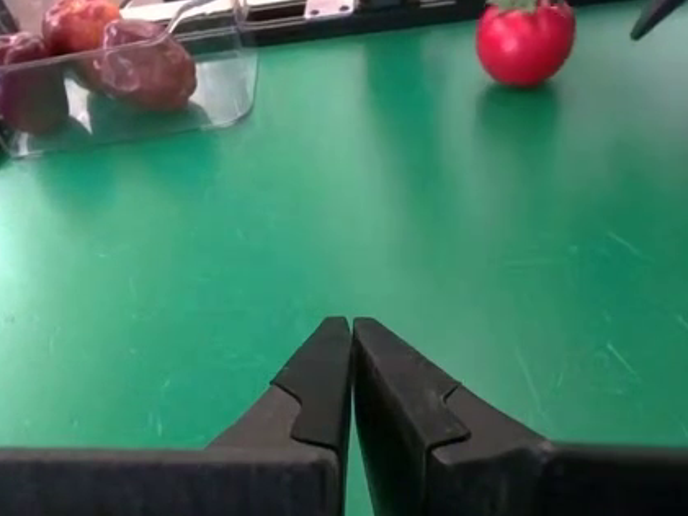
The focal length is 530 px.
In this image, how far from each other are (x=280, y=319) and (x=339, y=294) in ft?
0.116

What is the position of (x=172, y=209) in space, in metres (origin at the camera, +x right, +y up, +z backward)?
(-0.123, 0.034, -0.370)

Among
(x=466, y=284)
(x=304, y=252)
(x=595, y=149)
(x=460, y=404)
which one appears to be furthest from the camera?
(x=595, y=149)

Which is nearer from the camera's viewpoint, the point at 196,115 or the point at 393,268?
the point at 393,268

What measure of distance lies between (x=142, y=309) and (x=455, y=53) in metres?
0.348

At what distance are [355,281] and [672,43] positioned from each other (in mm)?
345

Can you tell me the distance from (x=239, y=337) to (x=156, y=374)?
47mm

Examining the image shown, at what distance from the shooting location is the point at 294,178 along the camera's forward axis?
1.239 feet

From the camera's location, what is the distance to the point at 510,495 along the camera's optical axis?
0.139 ft

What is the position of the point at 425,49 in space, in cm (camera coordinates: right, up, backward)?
(7.4, 19.1, -48.8)

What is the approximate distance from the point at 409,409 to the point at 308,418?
0.013 meters

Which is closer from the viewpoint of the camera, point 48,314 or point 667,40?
point 48,314

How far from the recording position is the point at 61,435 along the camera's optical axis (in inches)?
9.97

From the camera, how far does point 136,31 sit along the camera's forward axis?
42.1 cm

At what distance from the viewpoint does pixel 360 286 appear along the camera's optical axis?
0.980 ft

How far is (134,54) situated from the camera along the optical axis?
1.286 ft

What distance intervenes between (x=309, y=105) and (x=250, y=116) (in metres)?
0.051

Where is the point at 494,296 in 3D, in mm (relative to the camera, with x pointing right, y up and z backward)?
(78, -20, -283)

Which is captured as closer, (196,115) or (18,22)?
(196,115)

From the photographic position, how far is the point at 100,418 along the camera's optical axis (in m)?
0.257

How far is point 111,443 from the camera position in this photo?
0.812 feet

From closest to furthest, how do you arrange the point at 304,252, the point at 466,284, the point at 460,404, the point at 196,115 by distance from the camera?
the point at 460,404
the point at 466,284
the point at 304,252
the point at 196,115

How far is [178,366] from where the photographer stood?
0.901 ft
